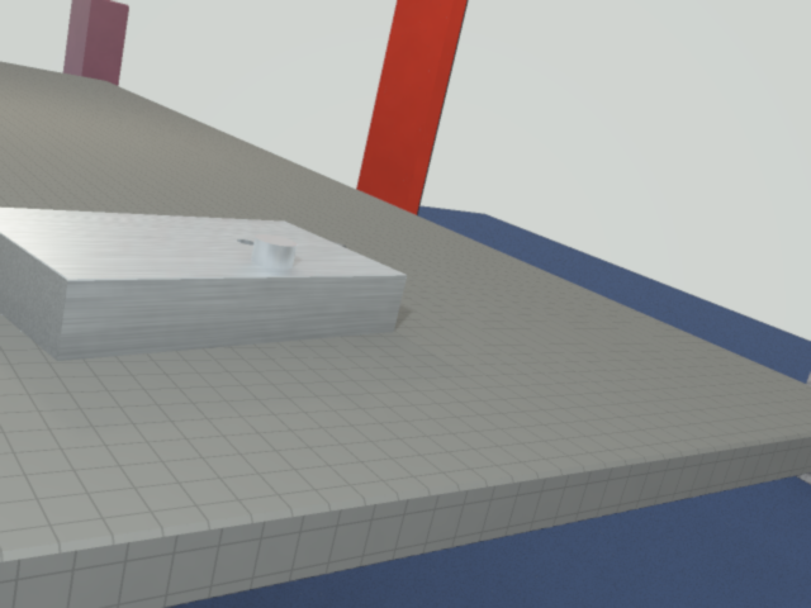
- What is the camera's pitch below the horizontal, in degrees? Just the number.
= 14
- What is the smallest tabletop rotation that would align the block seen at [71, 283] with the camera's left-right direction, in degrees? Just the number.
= 46
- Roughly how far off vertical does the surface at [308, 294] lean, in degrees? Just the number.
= 0
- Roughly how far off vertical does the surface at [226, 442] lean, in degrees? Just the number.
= 90
